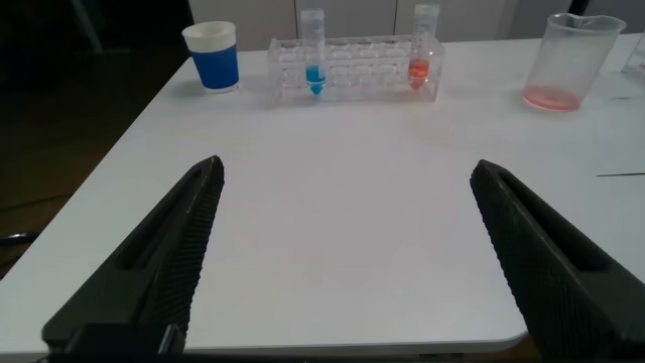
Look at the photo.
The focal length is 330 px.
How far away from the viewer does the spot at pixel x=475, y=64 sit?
It's 56.1 cm away.
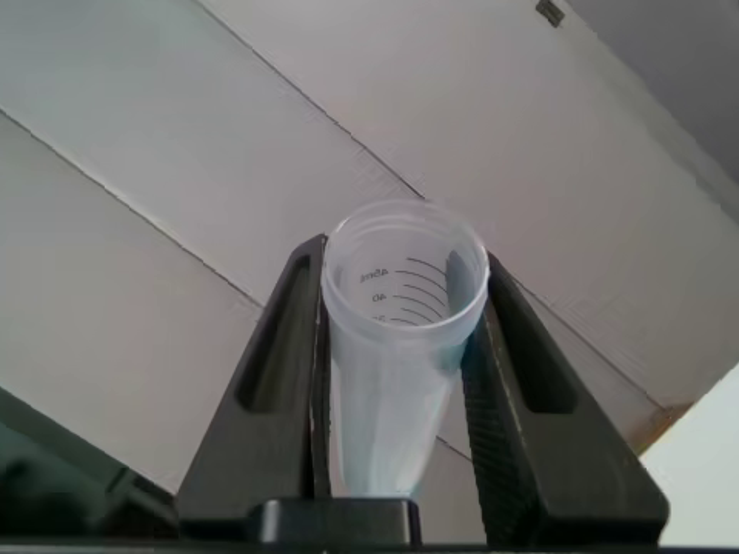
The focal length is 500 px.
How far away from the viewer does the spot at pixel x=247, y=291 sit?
It's 103.6 cm away.
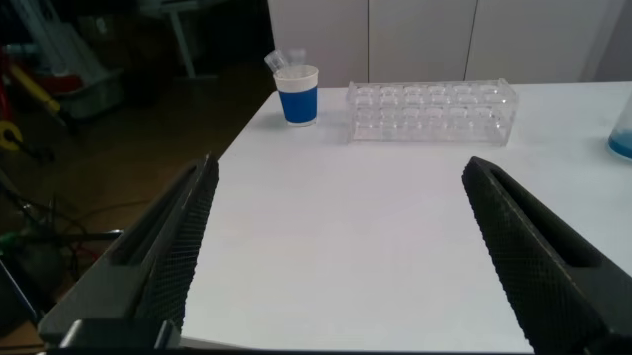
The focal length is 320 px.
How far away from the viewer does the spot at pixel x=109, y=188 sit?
It's 188.5 cm away.
